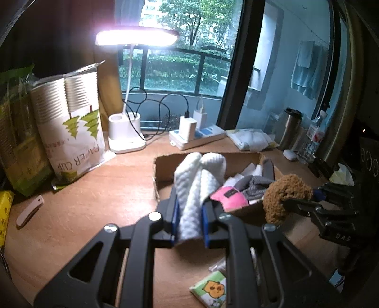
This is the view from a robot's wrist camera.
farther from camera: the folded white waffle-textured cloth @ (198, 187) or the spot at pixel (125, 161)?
The spot at pixel (125, 161)
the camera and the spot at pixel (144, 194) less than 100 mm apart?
No
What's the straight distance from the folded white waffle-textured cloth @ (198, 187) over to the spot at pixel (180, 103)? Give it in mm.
About 1725 mm
